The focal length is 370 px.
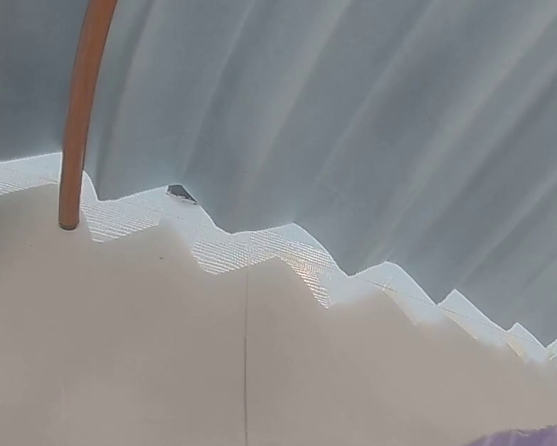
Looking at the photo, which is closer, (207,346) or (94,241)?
(207,346)

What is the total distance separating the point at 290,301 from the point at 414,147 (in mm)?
293

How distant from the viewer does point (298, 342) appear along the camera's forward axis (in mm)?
491

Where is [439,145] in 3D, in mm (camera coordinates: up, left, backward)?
(118, -215, -497)

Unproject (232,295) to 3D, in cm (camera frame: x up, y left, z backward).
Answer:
(-9.9, 6.7, -52.9)

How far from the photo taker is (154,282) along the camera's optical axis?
496 millimetres

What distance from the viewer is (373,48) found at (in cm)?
50.3

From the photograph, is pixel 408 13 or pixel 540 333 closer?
pixel 408 13

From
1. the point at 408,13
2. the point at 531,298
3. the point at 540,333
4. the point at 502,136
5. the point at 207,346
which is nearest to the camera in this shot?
the point at 207,346

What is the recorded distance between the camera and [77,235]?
521mm

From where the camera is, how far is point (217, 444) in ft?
1.059

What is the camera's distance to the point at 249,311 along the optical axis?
51.3 cm

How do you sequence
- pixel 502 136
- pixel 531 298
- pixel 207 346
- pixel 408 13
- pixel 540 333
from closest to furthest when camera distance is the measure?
pixel 207 346
pixel 408 13
pixel 502 136
pixel 531 298
pixel 540 333

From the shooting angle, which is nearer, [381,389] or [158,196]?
[381,389]

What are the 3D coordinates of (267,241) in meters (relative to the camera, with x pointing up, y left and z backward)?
(-0.032, 0.021, -0.687)

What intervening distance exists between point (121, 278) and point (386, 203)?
386 millimetres

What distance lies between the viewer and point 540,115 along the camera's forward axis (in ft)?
1.746

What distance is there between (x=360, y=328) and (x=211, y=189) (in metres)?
0.318

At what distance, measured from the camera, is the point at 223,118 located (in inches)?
22.28

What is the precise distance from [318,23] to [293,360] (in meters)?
0.418

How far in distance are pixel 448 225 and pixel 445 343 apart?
0.747 ft

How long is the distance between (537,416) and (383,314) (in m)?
0.384

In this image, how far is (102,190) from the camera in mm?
548
